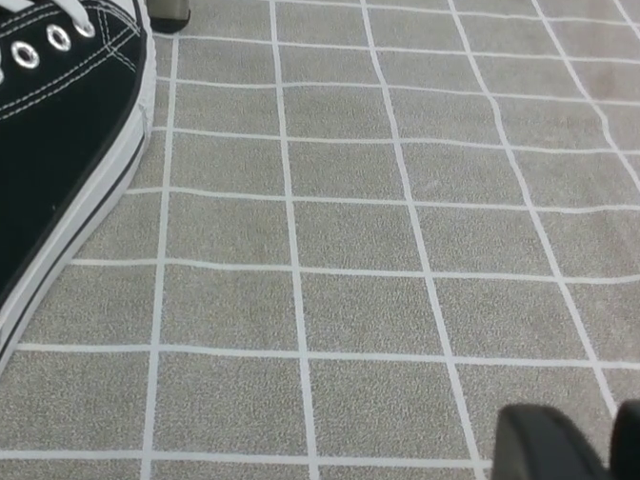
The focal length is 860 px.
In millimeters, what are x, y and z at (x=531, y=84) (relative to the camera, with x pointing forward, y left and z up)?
(430, -100, 74)

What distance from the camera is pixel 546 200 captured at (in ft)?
1.197

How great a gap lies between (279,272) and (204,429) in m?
0.073

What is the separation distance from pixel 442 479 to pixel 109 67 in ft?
0.589

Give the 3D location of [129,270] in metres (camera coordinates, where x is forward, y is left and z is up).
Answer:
(0.301, 0.068, -0.011)

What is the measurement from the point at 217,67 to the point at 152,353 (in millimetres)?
175

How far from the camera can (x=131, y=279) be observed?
29.8 centimetres

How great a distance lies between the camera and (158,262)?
0.306 m

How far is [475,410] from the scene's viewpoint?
27.9 centimetres

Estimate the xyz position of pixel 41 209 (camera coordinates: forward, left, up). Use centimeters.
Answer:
(26.4, 8.7, 1.0)

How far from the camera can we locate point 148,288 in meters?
0.296

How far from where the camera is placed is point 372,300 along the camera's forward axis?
1.011 feet

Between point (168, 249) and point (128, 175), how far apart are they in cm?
3.8

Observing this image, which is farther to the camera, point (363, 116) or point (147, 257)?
point (363, 116)

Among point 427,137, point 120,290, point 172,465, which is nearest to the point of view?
point 172,465

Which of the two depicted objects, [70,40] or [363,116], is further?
[363,116]

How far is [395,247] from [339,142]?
6.7cm

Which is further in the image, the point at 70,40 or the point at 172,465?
the point at 70,40

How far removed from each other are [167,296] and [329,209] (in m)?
0.080

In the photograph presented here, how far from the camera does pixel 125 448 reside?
24.8 cm

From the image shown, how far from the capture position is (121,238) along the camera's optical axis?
0.312m

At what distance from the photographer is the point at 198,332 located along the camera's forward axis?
0.935ft

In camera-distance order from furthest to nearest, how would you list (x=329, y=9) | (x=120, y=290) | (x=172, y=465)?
(x=329, y=9) → (x=120, y=290) → (x=172, y=465)
